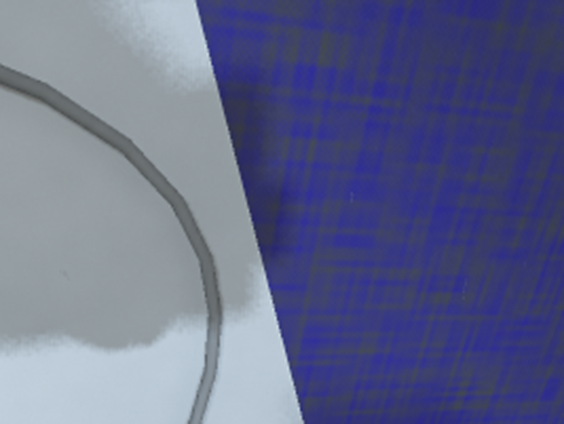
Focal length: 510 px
Can you tell if the point at (381, 399) is more than 300 millimetres away from the camera? (Y/N)

N.

I'd like to know which is nearer the camera: the point at (508, 275) or the point at (252, 380).

point at (252, 380)

Pick the farther one: the point at (74, 193) or the point at (345, 410).

point at (345, 410)

I'd like the distance from the camera to the point at (436, 391). Report lengths in mm.

221

Checking: how far is the point at (381, 399) from the point at (436, 391) in mm?

25

How far is the point at (252, 380) away from the point at (74, 193) in mm?

92

